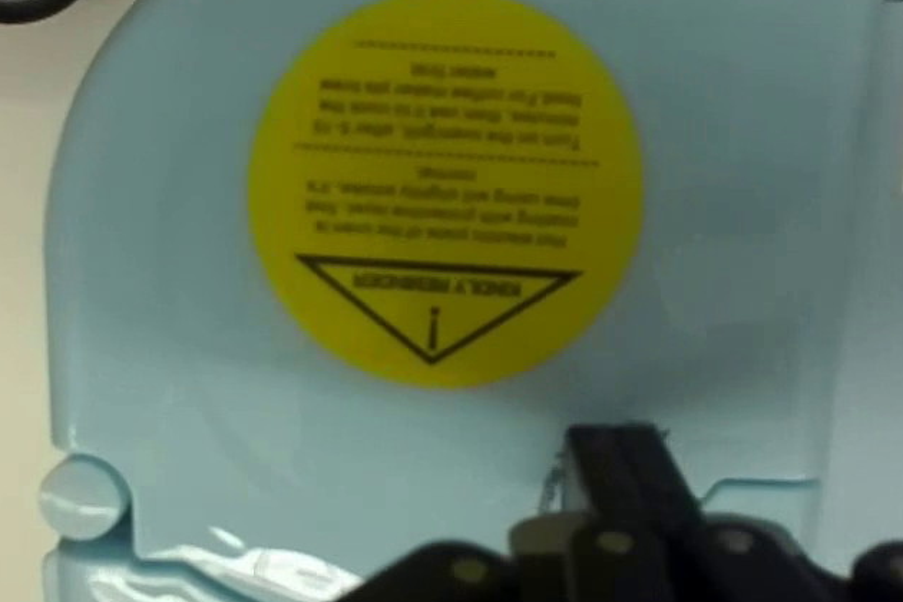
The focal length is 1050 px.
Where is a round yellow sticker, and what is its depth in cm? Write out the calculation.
Location: (443, 164)
Endpoints: (250, 189), (641, 189)
Size in the image = 641 - 250 = 391 px
Actual size ≈ 6.4 cm
Distance from the camera = focal length · actual size / size in the image = 1050 · 6.4 / 391 = 17.2 cm
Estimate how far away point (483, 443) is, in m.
0.18
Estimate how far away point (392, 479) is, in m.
0.18
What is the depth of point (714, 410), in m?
0.18
